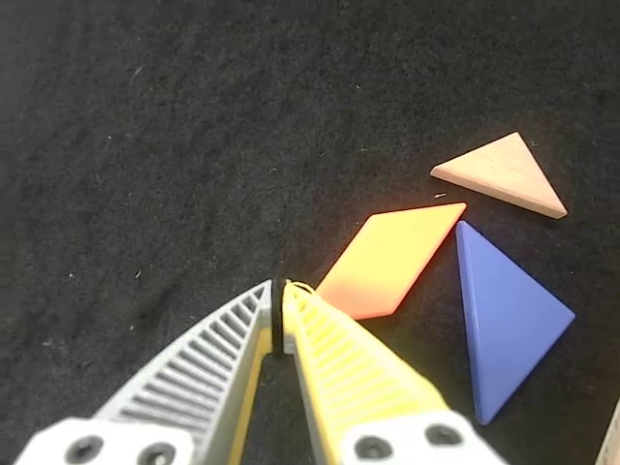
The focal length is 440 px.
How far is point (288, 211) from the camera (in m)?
0.166
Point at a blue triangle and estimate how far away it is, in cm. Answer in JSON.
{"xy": [505, 315], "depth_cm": 14.4}
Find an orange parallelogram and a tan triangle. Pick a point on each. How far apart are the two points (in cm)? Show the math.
Orange parallelogram: at (392, 257), depth: about 14.9 cm
Tan triangle: at (505, 175), depth: about 15.8 cm
Offset in the image plane: about 5.1 cm
Depth offset = 15.8 - 14.9 = 0.9 cm
Distance = sqrt(offset in the image plane^2 + depth offset^2) = sqrt(5.1^2 + 0.9^2) = 5.2 cm
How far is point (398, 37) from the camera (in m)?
0.182
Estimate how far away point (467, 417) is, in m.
0.145
